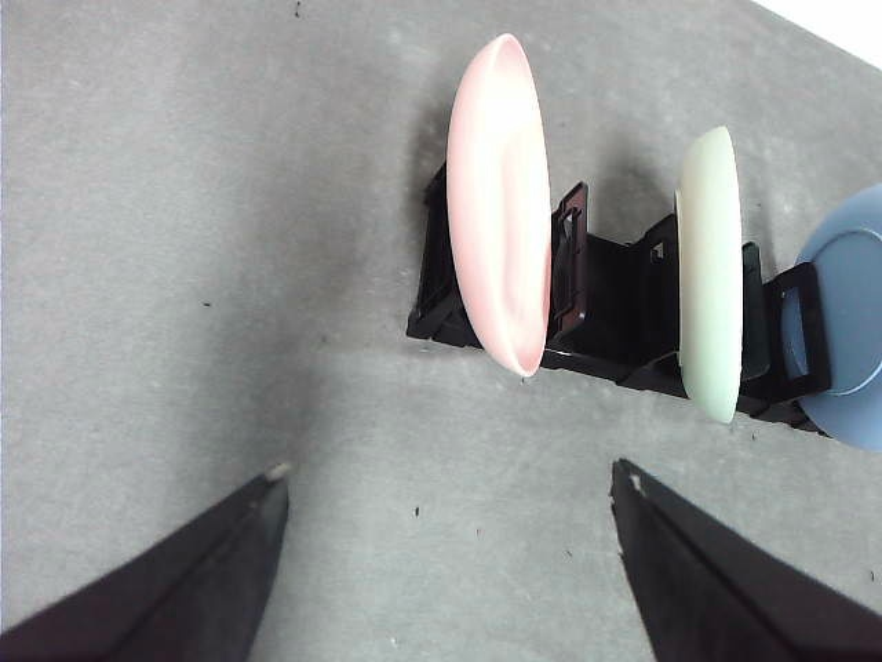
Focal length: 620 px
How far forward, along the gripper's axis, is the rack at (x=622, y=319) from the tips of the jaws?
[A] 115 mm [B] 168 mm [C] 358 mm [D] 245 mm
C
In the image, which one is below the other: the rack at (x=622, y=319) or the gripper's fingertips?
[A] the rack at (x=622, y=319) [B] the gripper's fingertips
B
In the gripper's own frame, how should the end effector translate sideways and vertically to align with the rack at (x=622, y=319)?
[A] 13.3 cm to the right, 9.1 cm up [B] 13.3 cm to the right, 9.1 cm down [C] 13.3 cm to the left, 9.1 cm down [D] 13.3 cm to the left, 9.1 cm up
B
